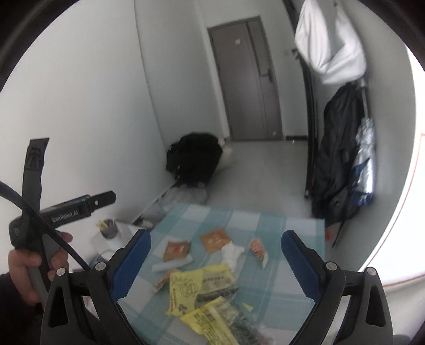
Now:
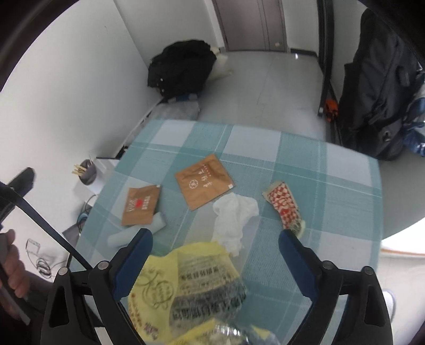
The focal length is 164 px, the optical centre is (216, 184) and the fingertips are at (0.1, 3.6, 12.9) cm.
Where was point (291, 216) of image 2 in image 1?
[261, 253]
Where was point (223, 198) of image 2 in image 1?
[226, 245]
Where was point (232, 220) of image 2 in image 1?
[231, 255]
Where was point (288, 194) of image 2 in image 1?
[260, 243]
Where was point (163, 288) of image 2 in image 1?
[192, 287]
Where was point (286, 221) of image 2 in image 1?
[258, 256]
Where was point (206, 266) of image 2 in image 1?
[217, 275]
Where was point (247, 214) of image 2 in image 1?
[239, 253]
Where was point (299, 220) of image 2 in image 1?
[264, 255]
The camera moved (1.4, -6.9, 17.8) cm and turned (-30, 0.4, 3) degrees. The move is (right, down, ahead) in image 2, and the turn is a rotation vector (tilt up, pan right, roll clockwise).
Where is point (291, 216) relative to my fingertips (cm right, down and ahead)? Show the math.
Same point in image 1: (261, 253)
Lens distortion: too large to triangulate
Depth by eye ≈ 15.5 cm
Right of the camera ≈ 7.8 cm
Down from the camera ≈ 3.4 cm
Offset = (right, down, depth) - fingertips = (7.8, 3.4, 15.5) - (0.1, 3.6, 12.9) = (7.7, -0.2, 2.6) cm
Between the fingers? no
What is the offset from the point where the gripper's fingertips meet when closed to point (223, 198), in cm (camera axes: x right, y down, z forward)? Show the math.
Same point in image 1: (226, 245)
Lens distortion: too large to triangulate
Depth by eye ≈ 17.0 cm
Right of the camera = (x - centre x) · depth / focal length = (223 - 216) · 17.0 / 164 = 0.7 cm
Down from the camera = (y - centre y) · depth / focal length = (198 - 184) · 17.0 / 164 = 1.5 cm
Offset = (right, down, depth) - fingertips = (0.7, 1.5, 17.0) - (0.1, 3.6, 12.9) = (0.6, -2.1, 4.1) cm
Between the fingers? no
